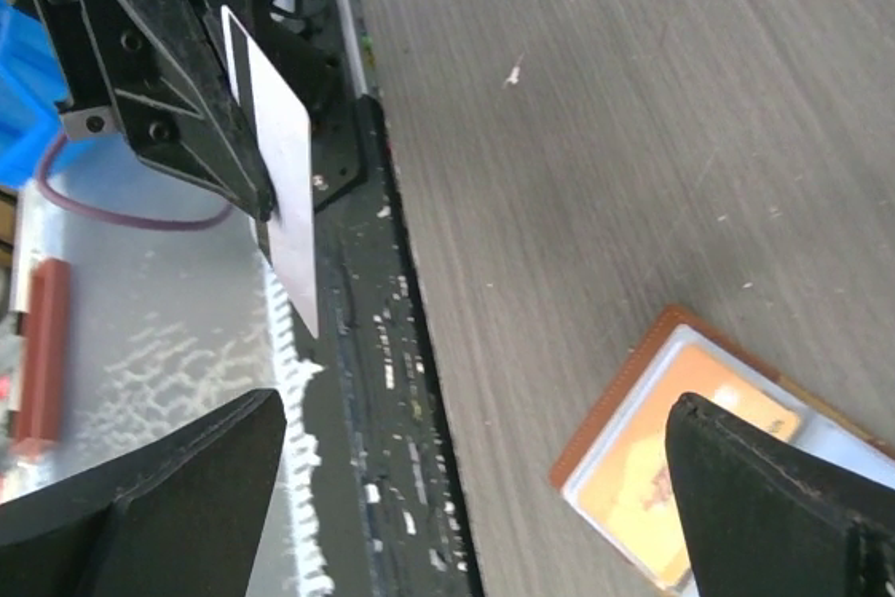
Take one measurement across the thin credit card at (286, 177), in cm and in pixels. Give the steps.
True size ≈ 7.7 cm
Edge pixels: (257, 47), (318, 315)
Apparent size = sqrt((318 - 257)^2 + (315 - 47)^2) = 275 px
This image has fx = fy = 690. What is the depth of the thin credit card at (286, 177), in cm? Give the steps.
Distance = focal length * true size / apparent size = 690 * 7.7 / 275 = 19.3 cm
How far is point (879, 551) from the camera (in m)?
0.069
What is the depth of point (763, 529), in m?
0.097
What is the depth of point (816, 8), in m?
0.307
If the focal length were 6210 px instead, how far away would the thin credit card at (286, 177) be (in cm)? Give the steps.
Distance = focal length * true size / apparent size = 6210 * 7.7 / 275 = 173.9 cm
